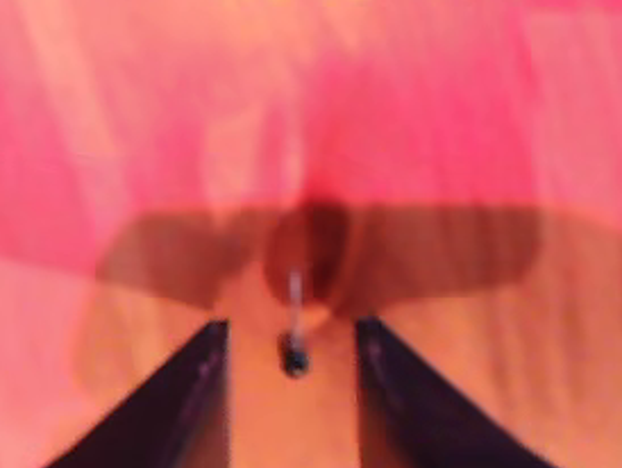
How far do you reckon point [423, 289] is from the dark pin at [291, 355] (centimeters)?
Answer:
2.0 cm.
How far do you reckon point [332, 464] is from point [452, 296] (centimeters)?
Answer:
2.9 cm.
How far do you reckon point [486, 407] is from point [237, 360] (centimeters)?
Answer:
3.5 cm.
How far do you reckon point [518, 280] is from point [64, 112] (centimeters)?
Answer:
6.6 cm.
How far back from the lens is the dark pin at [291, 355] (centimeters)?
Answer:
14.4 cm.
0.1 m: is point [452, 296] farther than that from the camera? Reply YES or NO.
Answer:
YES.
